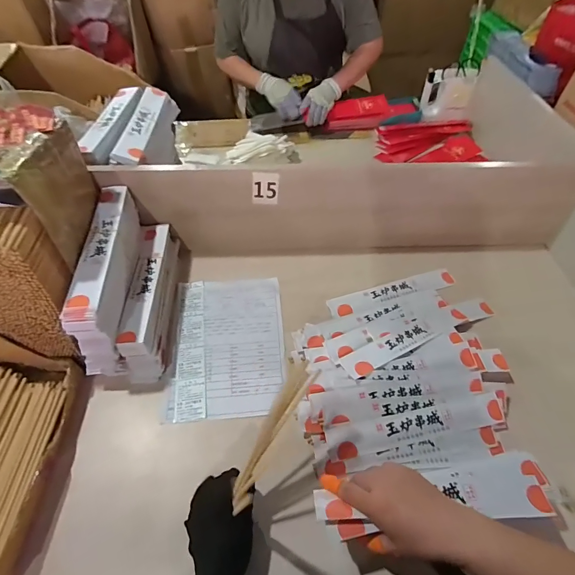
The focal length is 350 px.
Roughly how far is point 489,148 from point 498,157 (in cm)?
4.9

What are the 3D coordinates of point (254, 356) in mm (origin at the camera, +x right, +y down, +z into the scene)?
(-59, 123, 628)

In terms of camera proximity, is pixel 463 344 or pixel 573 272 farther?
pixel 573 272

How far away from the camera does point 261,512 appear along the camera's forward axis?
48.1 centimetres

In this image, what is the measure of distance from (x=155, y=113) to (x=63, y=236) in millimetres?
383

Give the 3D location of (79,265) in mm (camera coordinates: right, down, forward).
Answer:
(-312, -33, 528)

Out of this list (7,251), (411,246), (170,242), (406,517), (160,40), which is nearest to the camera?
(406,517)

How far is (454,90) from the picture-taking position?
1095 mm

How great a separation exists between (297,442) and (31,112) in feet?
2.12

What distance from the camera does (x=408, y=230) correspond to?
860 mm

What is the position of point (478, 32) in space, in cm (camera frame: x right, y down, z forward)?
(88.5, -118.0, 163.2)

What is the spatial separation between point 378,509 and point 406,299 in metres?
0.40

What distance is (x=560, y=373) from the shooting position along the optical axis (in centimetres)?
68.3

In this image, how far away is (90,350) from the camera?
525 mm

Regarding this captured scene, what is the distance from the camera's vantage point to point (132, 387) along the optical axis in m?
0.58

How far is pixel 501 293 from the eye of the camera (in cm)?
75.5

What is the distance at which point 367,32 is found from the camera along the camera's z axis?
1071 millimetres

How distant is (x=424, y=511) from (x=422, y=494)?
0.052 feet

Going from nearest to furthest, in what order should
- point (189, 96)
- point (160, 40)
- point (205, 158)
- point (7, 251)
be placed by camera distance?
point (7, 251) → point (205, 158) → point (160, 40) → point (189, 96)

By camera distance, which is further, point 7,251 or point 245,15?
point 245,15

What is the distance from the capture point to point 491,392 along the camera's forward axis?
1.848ft

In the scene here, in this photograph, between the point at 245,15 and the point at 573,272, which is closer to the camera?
the point at 573,272

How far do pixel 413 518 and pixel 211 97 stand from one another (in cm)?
171.4
